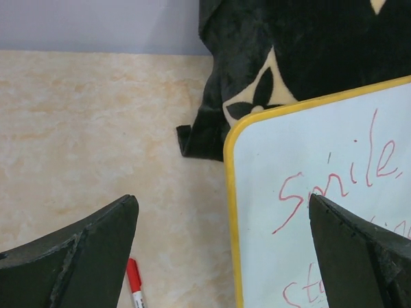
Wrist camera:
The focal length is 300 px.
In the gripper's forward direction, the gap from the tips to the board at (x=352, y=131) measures 11.3 centimetres.
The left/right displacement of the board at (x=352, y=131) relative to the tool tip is 11.7 centimetres to the right.
